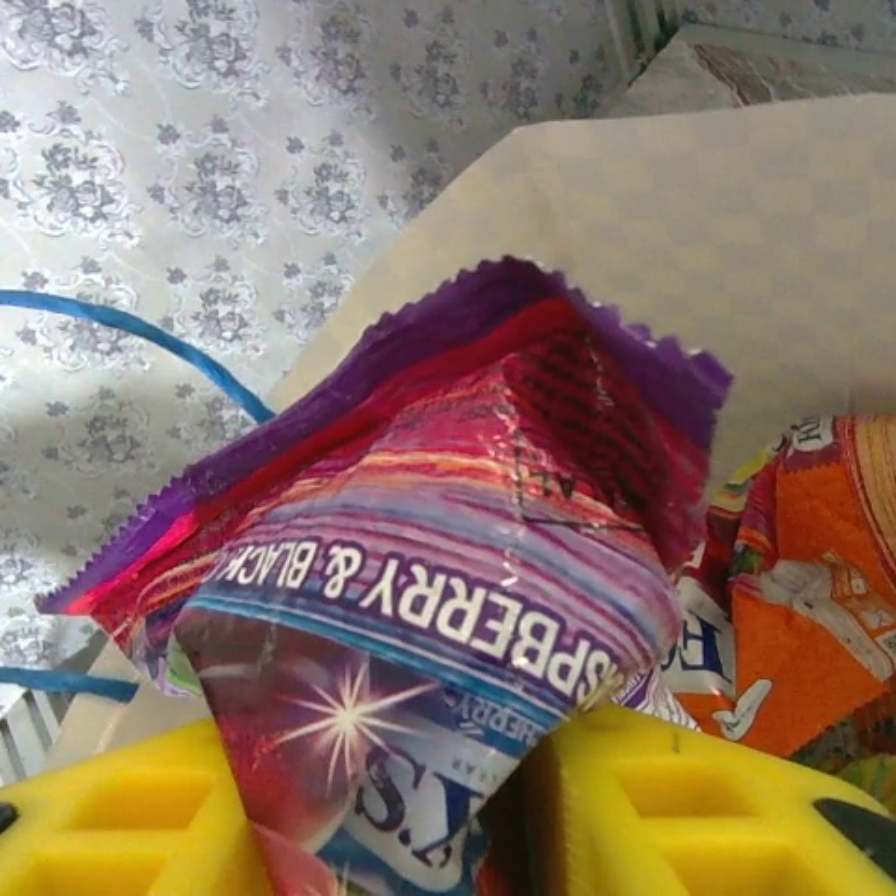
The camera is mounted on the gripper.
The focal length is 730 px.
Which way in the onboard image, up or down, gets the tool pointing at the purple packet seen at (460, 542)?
up
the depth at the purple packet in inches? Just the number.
2.4
